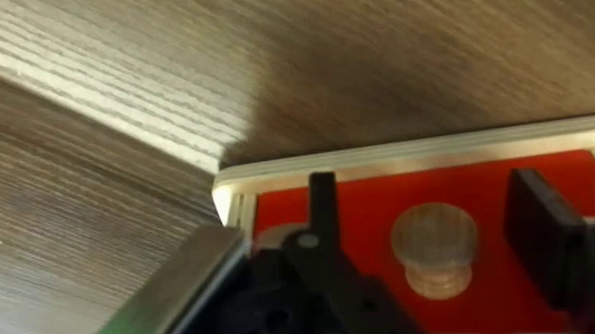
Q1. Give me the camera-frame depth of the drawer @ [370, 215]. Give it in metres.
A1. About 0.193 m.

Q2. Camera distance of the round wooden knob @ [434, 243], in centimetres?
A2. Estimated at 17.4 cm.

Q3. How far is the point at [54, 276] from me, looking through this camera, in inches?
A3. The point at [54, 276] sits about 11.0 in away.

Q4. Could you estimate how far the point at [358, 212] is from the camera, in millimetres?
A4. Approximately 195 mm.

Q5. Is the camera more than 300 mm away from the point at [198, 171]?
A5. nope

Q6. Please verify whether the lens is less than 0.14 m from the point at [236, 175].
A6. nope

